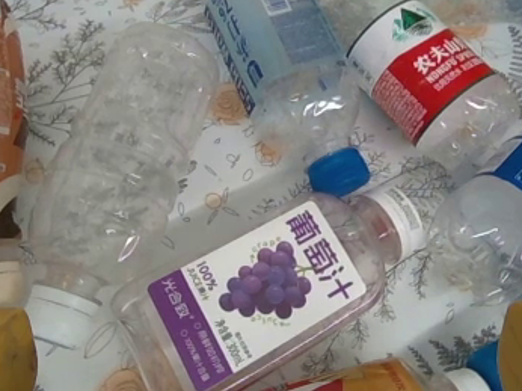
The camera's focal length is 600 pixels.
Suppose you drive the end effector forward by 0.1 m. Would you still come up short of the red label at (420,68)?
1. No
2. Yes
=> 2
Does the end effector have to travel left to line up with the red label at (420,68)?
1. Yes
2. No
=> 2
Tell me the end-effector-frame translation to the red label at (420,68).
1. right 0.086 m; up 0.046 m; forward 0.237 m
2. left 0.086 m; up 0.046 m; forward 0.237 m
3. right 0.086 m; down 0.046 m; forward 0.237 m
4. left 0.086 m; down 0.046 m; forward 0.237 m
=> 3
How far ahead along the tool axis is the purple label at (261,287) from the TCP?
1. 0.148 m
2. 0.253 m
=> 1
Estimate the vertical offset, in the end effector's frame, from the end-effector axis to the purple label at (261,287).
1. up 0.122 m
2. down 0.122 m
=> 2
